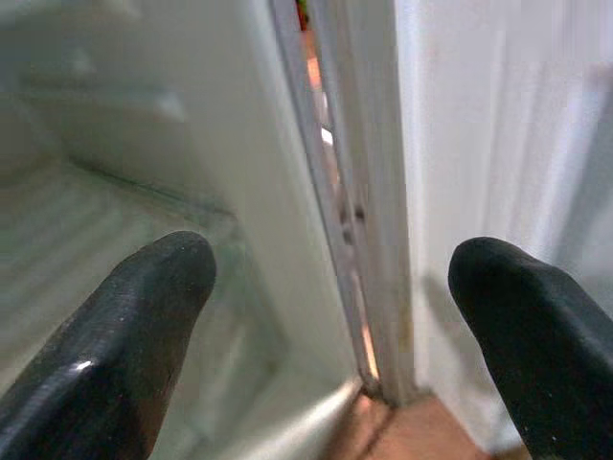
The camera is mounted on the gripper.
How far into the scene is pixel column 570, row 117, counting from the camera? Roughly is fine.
13 cm
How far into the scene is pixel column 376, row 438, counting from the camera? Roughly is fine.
44 cm
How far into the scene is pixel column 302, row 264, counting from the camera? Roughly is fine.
31 cm
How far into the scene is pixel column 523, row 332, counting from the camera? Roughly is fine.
7 cm
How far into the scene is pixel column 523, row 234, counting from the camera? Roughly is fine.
17 cm
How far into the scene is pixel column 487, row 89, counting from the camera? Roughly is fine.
15 cm
